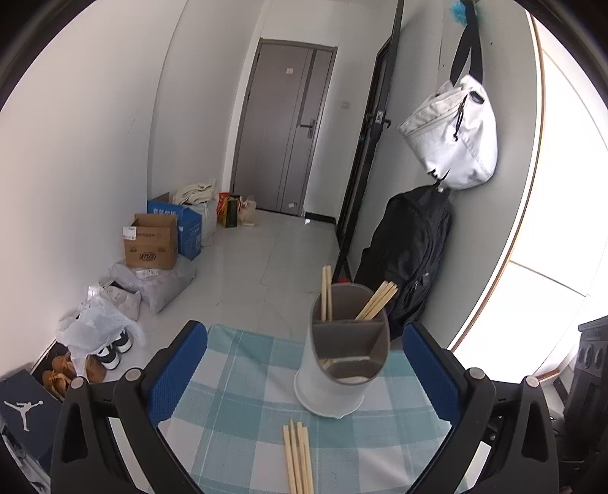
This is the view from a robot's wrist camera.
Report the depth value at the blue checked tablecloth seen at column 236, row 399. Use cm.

It's roughly 28.8cm from the lens.

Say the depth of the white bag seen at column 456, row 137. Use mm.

Close to 320mm.

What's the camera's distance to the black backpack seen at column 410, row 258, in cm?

50.1cm, roughly.

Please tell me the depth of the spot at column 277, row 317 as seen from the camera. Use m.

That's 1.077m.

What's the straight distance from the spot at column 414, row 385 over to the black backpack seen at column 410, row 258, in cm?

Just about 27.9cm.

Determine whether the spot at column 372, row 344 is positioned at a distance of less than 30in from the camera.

Yes.

